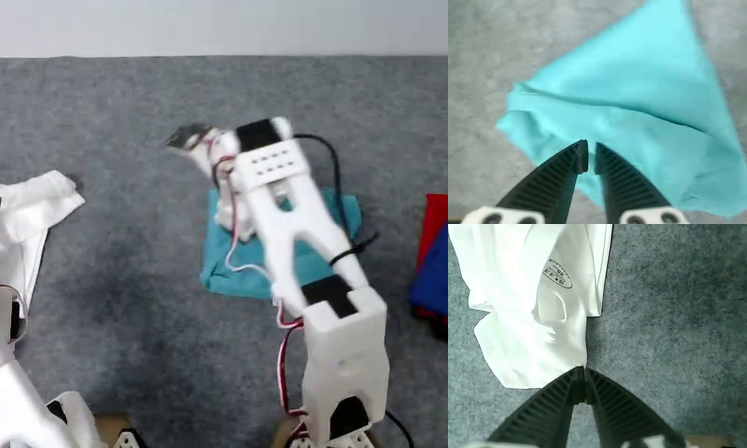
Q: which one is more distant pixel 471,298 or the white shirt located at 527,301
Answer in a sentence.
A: It would be pixel 471,298.
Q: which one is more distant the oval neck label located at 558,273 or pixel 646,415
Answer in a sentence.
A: It would be the oval neck label located at 558,273.
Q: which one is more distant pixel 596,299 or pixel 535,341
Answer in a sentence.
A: It would be pixel 596,299.
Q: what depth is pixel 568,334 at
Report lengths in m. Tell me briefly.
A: About 0.194 m.
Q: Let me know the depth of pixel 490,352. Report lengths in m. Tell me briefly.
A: 0.184 m, roughly.
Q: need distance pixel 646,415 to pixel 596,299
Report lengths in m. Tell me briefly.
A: ~0.134 m
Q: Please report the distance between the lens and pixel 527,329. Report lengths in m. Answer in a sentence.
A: Its depth is about 0.171 m.
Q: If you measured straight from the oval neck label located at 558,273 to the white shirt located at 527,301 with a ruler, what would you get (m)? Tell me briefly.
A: 0.044 m
